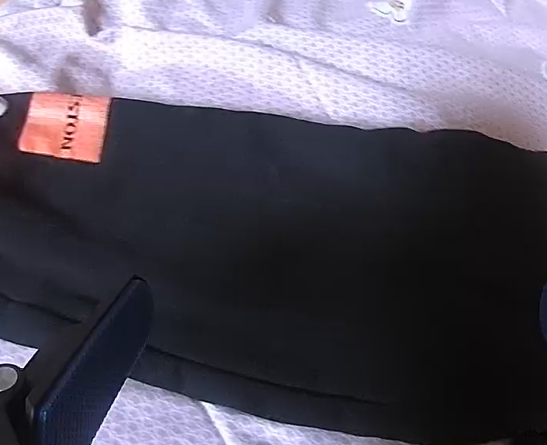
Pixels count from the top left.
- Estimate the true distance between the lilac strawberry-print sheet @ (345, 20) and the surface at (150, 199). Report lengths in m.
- about 0.179 m
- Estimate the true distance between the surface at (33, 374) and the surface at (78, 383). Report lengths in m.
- about 0.009 m
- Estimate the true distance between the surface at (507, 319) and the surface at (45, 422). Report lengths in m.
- about 0.173 m
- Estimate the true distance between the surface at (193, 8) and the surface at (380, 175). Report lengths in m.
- about 0.165 m
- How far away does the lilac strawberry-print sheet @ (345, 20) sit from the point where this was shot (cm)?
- about 28.6 cm
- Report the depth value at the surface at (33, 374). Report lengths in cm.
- about 7.7 cm
